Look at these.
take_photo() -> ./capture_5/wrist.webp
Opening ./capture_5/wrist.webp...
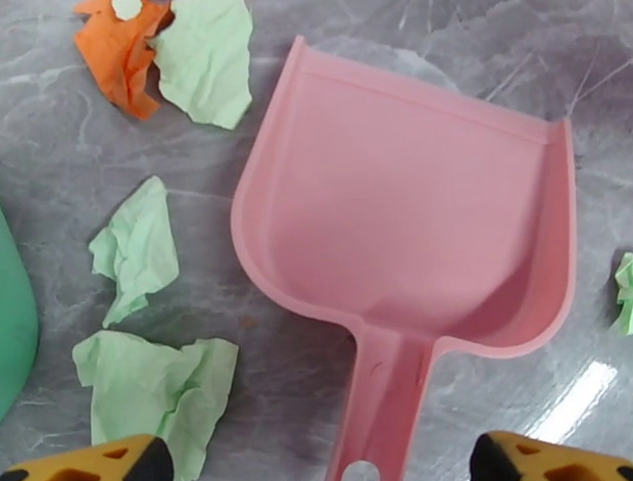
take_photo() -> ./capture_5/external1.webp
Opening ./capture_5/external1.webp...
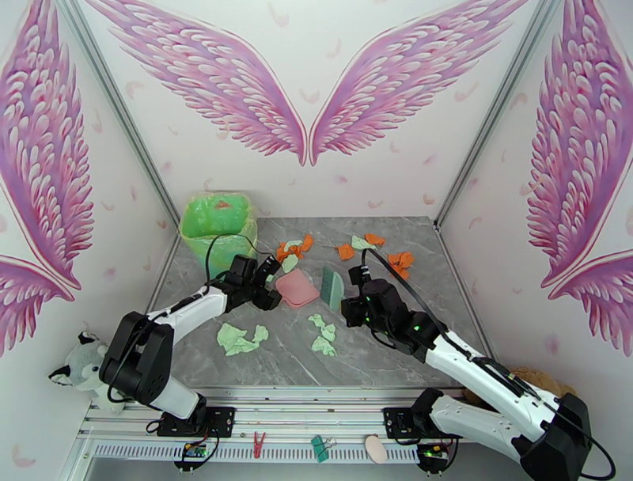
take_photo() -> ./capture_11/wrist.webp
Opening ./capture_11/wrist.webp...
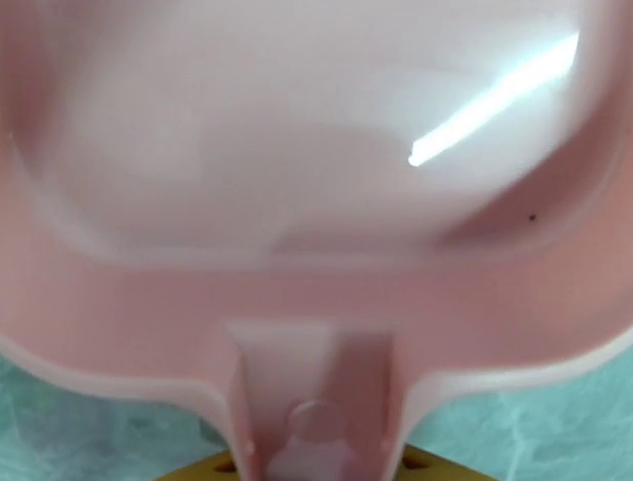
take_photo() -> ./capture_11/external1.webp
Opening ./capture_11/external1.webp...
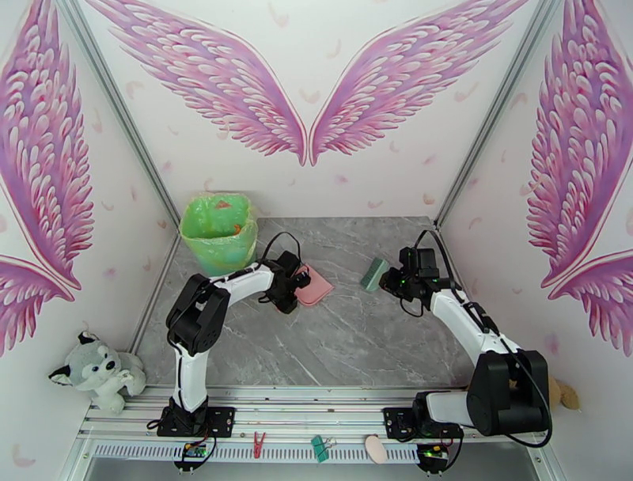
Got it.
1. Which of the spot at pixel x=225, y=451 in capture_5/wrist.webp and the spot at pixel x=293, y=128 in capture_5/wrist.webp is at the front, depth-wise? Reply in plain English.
The spot at pixel x=225, y=451 in capture_5/wrist.webp, it seems.
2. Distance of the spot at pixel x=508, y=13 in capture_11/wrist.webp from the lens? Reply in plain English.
Somewhere near 6.6 cm.
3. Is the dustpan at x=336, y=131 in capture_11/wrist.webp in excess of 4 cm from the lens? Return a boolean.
true
